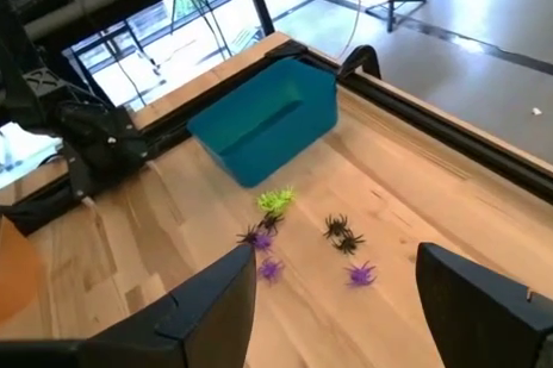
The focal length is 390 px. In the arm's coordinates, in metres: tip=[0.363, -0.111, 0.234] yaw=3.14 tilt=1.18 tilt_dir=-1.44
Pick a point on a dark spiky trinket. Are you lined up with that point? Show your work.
Dark spiky trinket: pixel (336, 223)
Spot straight below the gripper: below the image
Offset right in the image ≈ -0.046 m
Offset up in the image ≈ 0.219 m
Image right, in the arm's axes = (cos(yaw), sin(yaw)) = (cos(3.14), sin(3.14)) = (-1.000, 0.002)
Image up, in the arm's axes = (-sin(yaw), cos(yaw)) = (-0.002, -1.000)
Move = offset right × image right + offset up × image up = -0.046 × (-1.000, 0.002) + 0.219 × (-0.002, -1.000) = (0.046, -0.219) m
Target = tip + move = (0.363, -0.111) + (0.046, -0.219) = (0.409, -0.330) m
Length of the move = √(0.046² + (-0.219)²) = 0.224 m
Lined up (within 0.02 m)? 0.224 ≥ 0.02, so no
